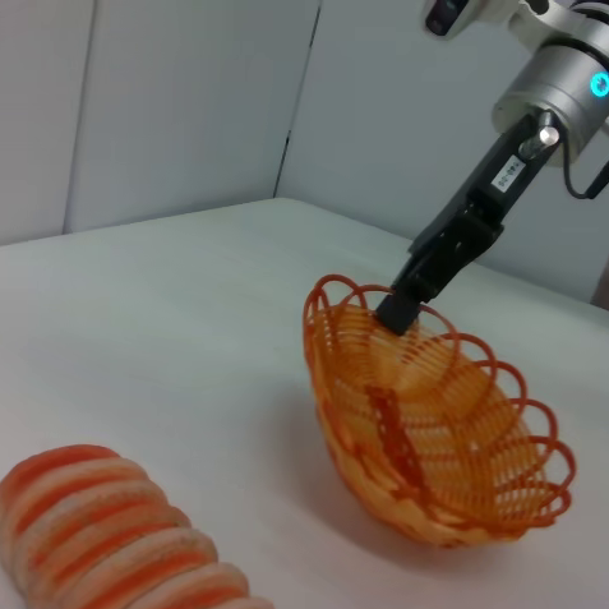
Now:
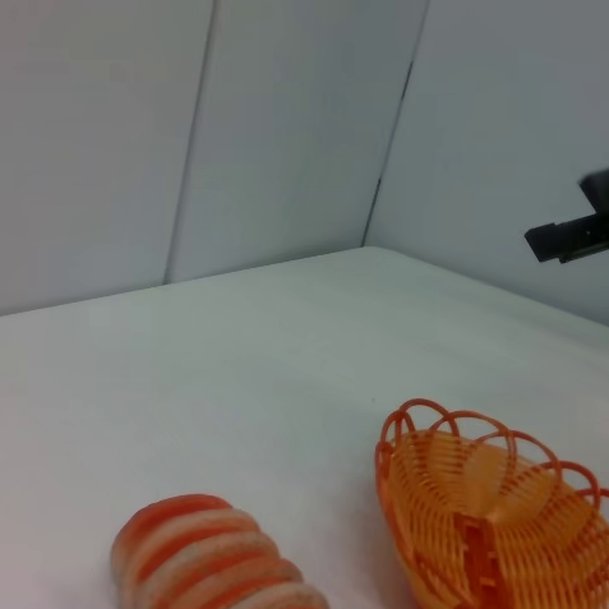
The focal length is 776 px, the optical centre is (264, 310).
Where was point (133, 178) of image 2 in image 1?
[23, 120]
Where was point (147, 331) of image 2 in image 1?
[43, 282]
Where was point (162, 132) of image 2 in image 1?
[54, 71]
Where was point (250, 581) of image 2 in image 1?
[133, 529]
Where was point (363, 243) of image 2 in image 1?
[274, 194]
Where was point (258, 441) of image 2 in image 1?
[156, 391]
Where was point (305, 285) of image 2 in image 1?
[213, 235]
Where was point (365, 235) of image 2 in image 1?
[277, 187]
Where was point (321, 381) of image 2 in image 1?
[224, 330]
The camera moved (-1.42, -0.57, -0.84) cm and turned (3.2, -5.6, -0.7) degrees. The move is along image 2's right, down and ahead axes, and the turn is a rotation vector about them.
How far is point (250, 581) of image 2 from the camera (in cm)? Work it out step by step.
Match in image 1: (133, 529)
Lens distortion: small
Corrected for the turn = (133, 529) rotated by (-3.2, 5.6, 0.7) degrees = (205, 573)
Shift in x = 205 - 250 = -45 px
Pixels from centre = 205 - 264 = -59 px
Depth = (focal length * move right - pixels from centre * move ahead) / shift = (776 * (-1.42) - (-59) * (-0.84)) / (-45) = (-1101.92 - 49.56) / (-45) = -1151.48 / (-45) = 25.6 cm
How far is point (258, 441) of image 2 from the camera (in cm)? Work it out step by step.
Match in image 1: (156, 391)
Lens distortion: small
Corrected for the turn = (156, 391) rotated by (-3.2, 5.6, 0.7) degrees = (231, 433)
Shift in x = 231 - 258 = -27 px
Pixels from centre = 231 - 264 = -33 px
Depth = (focal length * move right - pixels from centre * move ahead) / shift = (776 * (-1.42) - (-33) * (-0.84)) / (-27) = (-1101.92 - 27.72) / (-27) = -1129.64 / (-27) = 41.8 cm
